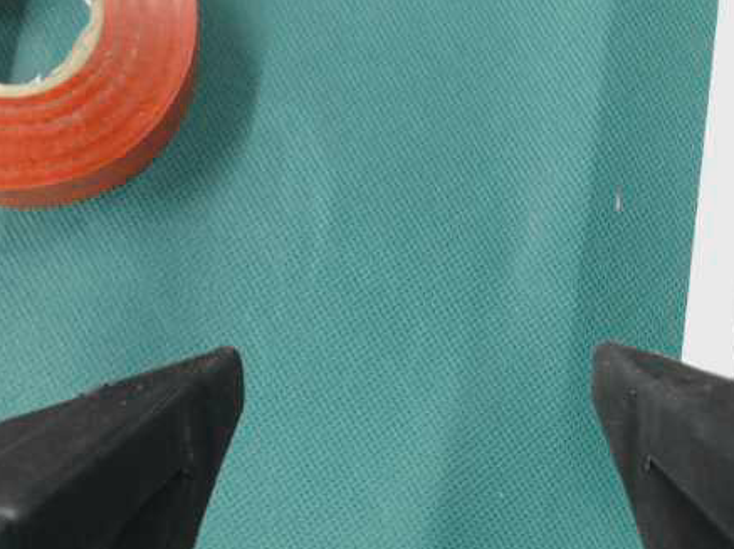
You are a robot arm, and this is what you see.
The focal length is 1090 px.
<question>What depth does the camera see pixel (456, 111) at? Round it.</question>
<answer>about 25 cm</answer>
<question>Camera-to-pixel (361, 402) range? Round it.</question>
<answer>about 24 cm</answer>
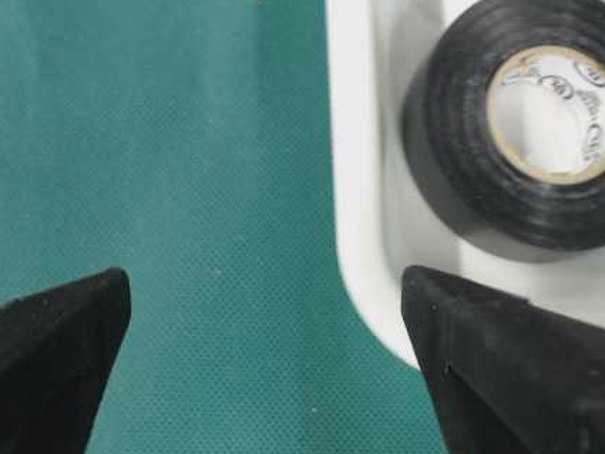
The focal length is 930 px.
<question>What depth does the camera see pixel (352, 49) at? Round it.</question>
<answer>about 21 cm</answer>
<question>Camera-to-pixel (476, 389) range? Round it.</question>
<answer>about 12 cm</answer>
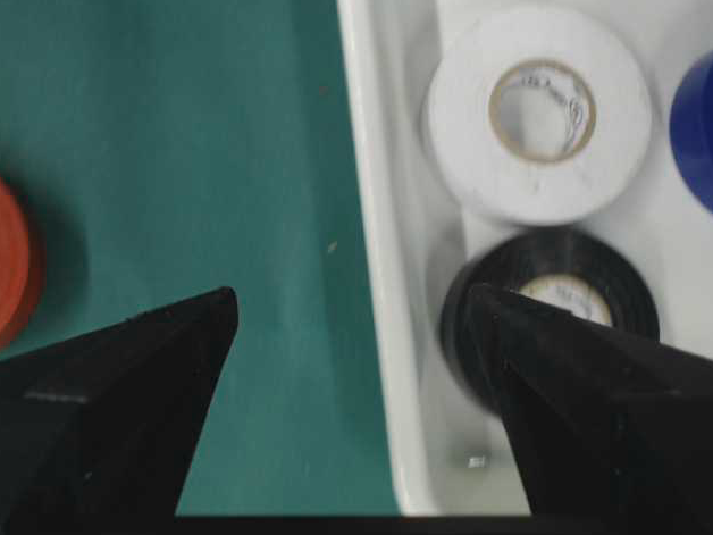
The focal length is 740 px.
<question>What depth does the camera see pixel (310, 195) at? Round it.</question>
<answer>about 26 cm</answer>
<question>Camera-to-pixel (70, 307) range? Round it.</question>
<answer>about 25 cm</answer>
